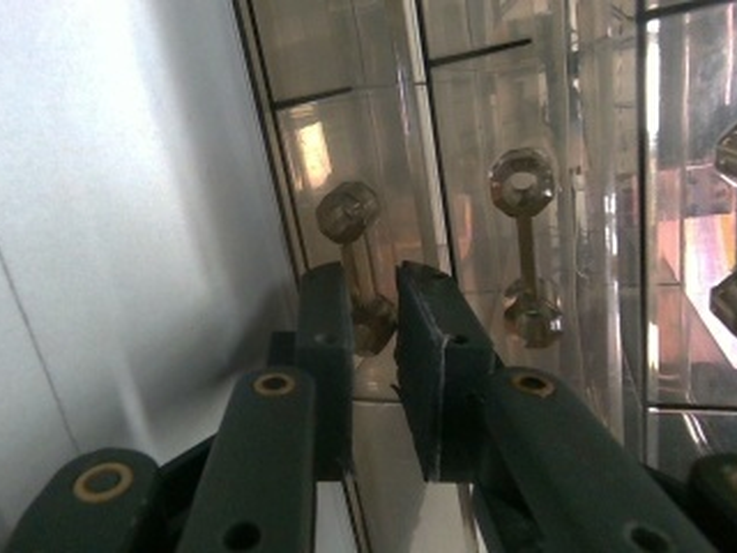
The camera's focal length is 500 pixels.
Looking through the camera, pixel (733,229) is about 9 cm away.
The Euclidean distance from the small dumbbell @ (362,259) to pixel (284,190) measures 3 cm.
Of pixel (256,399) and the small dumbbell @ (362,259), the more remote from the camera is the small dumbbell @ (362,259).
